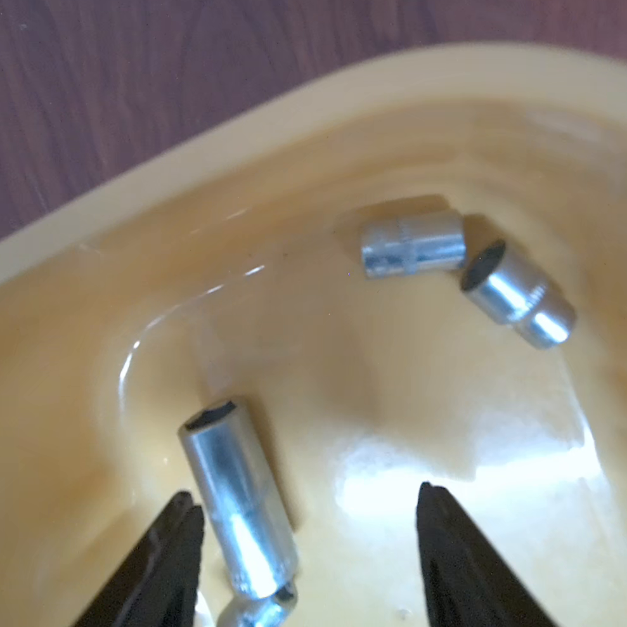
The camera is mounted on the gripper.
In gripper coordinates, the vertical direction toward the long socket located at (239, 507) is down.
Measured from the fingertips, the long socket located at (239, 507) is 38 mm away.
